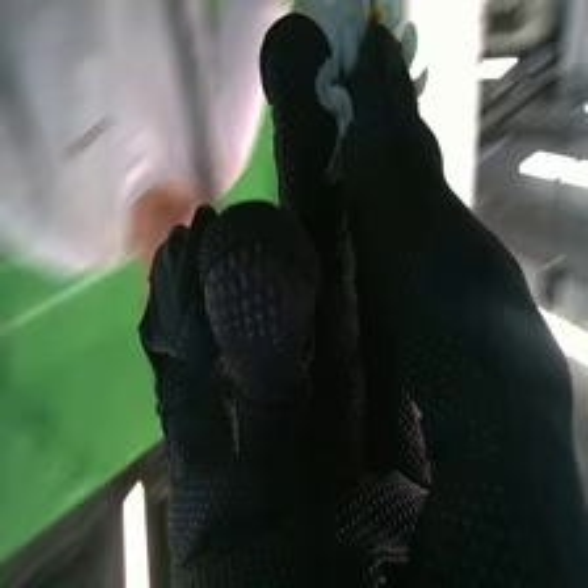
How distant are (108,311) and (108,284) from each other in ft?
0.181

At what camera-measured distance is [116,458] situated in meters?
1.140

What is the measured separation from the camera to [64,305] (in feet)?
3.182

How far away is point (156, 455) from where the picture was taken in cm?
218.1

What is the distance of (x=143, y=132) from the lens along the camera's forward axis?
58.1 centimetres

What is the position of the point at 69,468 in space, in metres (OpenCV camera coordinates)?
(-0.827, 0.361, 1.066)

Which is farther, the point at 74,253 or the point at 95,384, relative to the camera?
the point at 95,384

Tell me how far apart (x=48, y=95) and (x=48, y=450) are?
843 mm

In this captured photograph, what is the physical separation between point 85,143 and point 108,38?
11.8cm

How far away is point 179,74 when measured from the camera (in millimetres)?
569

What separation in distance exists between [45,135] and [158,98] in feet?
0.624

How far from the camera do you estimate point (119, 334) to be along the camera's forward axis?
106.4 cm

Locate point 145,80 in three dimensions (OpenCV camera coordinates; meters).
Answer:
(-0.285, -0.224, 0.552)

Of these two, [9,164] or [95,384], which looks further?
[95,384]

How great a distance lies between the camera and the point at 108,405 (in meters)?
1.093

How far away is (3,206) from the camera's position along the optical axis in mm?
515

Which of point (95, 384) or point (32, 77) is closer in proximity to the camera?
point (32, 77)
